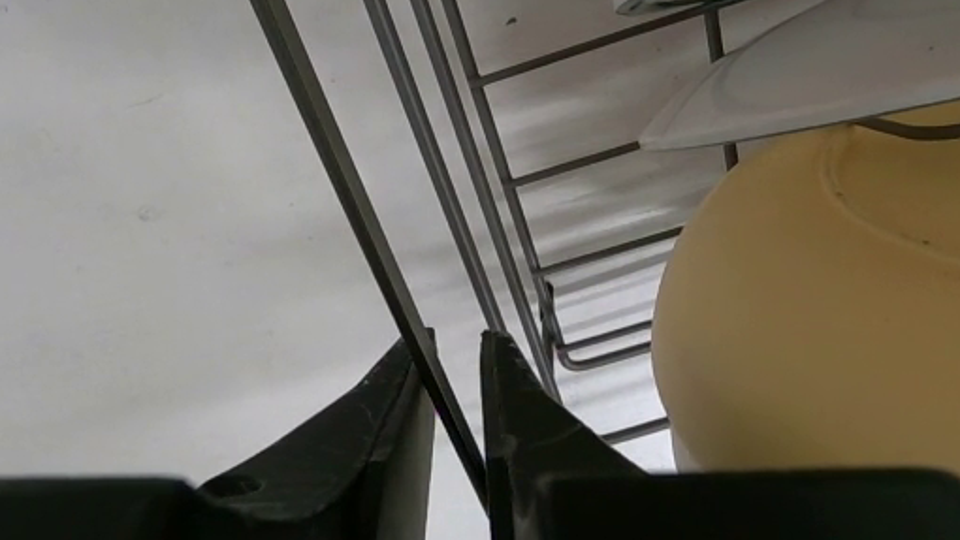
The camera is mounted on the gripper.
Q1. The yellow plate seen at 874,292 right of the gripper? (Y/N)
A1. Y.

